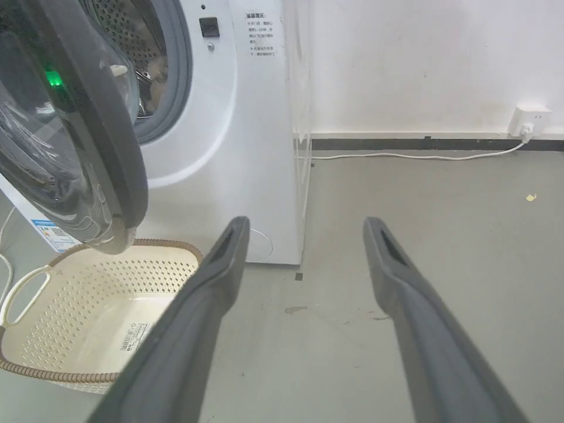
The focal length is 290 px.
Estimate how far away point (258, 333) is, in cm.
54.9
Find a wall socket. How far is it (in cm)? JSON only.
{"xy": [533, 115], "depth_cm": 85.9}
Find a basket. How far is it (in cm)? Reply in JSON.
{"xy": [71, 339], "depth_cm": 52.5}
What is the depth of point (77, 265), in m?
0.538
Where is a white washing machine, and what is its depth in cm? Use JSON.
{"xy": [165, 116], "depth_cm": 44.0}
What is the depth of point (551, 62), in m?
0.783
